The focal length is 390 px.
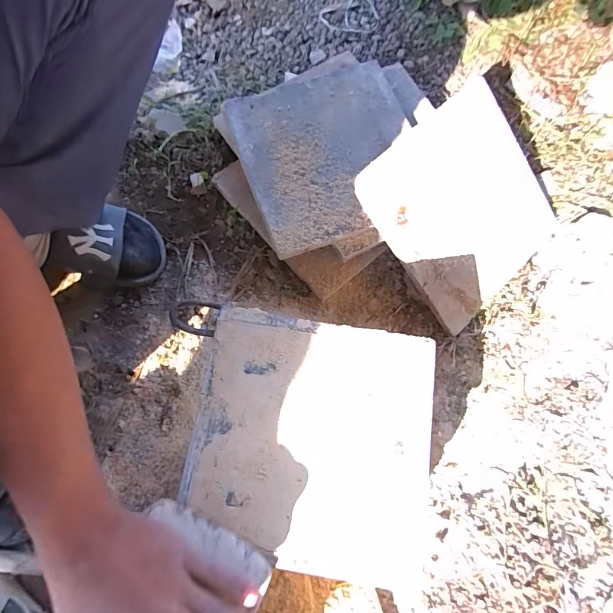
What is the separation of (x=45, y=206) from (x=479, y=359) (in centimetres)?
57.2

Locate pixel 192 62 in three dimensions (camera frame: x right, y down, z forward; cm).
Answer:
(-19.9, -42.5, 66.5)

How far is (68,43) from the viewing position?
314 millimetres

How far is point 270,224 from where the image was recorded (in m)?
0.50

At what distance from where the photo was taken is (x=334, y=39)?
0.65 metres

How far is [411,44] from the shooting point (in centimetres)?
66.4

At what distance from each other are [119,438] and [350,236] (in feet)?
1.30

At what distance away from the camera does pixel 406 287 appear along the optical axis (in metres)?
0.56

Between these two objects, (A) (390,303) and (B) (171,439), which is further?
(A) (390,303)

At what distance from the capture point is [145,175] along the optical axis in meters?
0.59

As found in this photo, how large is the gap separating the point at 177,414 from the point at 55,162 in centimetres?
32.5

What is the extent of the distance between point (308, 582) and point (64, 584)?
10.09 inches

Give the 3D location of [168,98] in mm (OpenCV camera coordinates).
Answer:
(-227, -340, 625)

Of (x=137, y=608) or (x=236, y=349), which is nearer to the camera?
(x=137, y=608)

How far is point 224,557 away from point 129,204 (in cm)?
49.2

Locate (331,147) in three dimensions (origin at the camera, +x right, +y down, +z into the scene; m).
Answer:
(0.035, -0.221, 0.538)

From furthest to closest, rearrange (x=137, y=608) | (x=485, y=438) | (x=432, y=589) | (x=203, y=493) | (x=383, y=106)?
(x=383, y=106) → (x=485, y=438) → (x=432, y=589) → (x=203, y=493) → (x=137, y=608)

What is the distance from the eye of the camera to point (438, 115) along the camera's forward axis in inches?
21.55

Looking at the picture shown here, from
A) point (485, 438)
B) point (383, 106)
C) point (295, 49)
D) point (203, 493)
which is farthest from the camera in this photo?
point (295, 49)

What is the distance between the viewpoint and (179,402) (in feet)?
1.65

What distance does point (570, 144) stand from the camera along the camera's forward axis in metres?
0.62

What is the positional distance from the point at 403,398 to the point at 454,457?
0.576 feet

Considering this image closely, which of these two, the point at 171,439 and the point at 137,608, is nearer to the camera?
the point at 137,608
